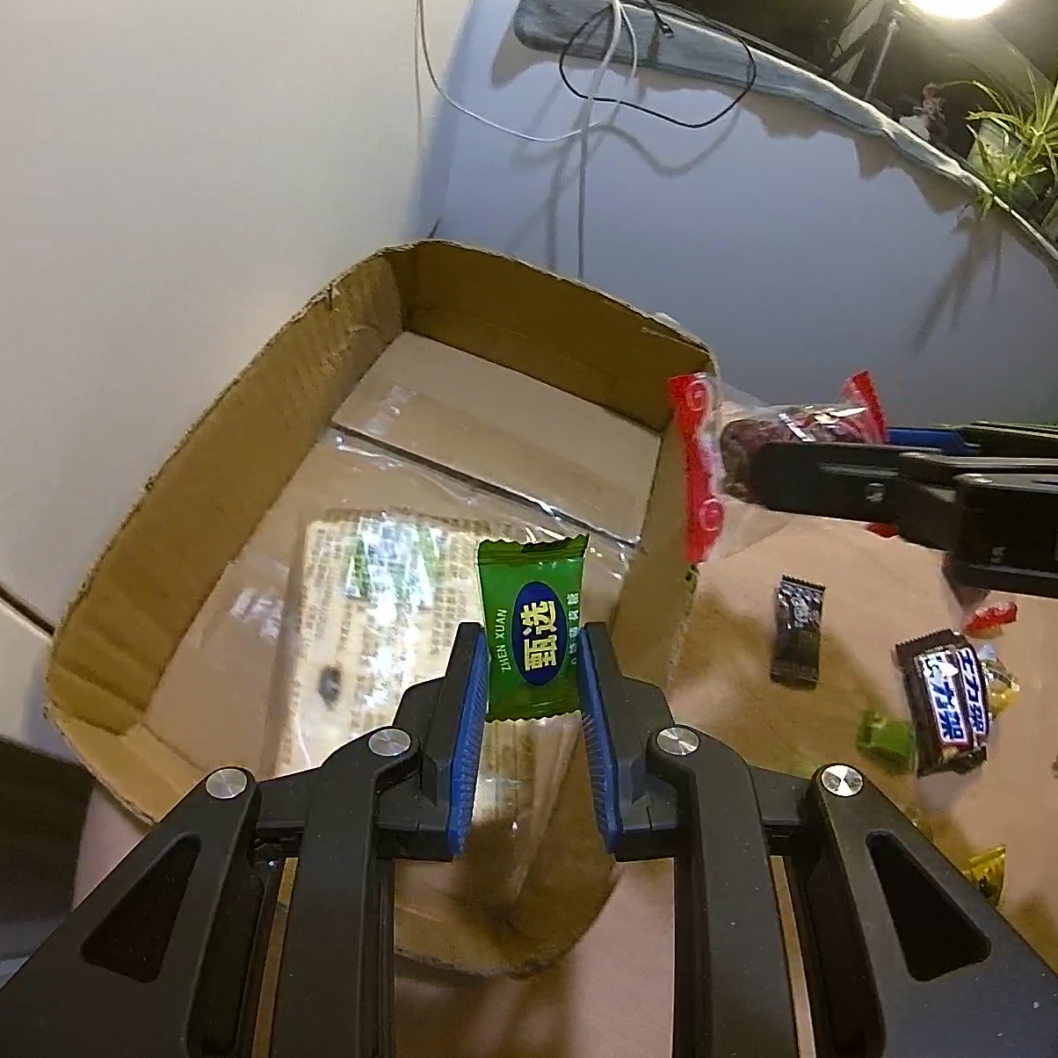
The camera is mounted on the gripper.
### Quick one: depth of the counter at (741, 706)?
~8.2 inches

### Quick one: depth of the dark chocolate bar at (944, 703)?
~8.1 inches

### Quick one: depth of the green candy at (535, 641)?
~4.5 inches

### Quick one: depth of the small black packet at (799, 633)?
~8.8 inches

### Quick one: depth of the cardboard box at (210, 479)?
~6.7 inches

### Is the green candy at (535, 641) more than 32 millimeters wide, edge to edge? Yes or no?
no

